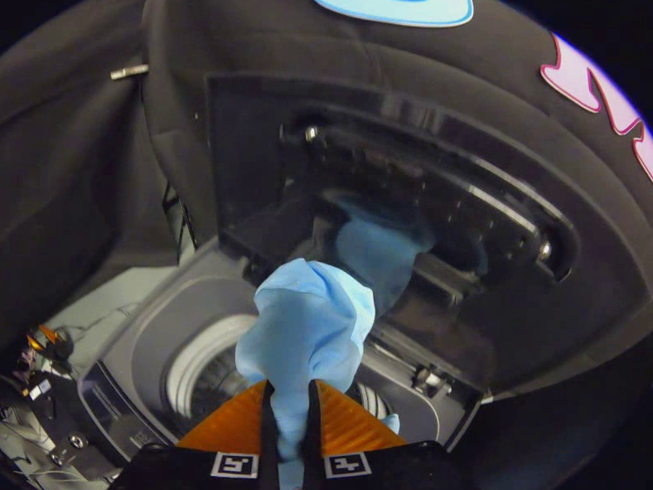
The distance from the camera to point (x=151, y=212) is 92 cm.
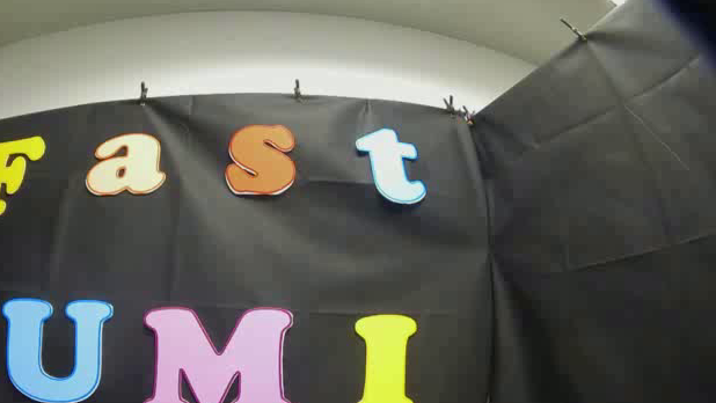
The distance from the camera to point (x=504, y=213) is 117 cm.
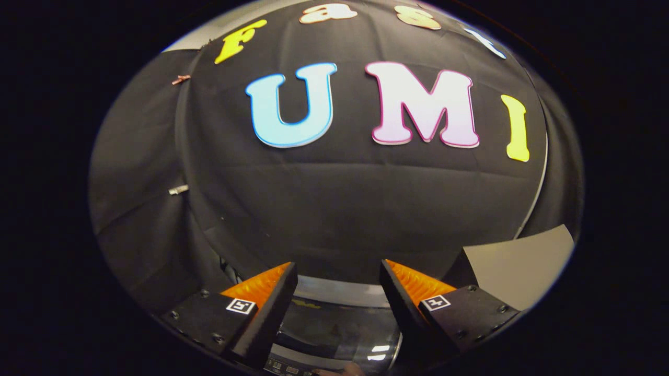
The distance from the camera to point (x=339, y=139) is 53 cm.
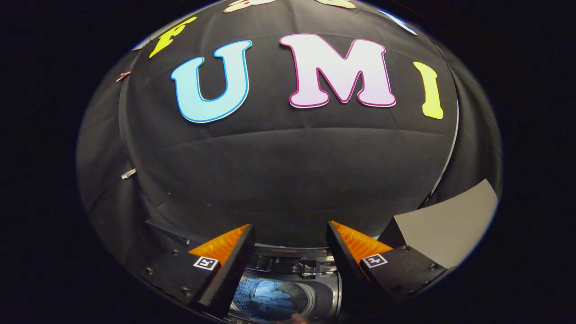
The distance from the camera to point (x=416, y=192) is 63 cm.
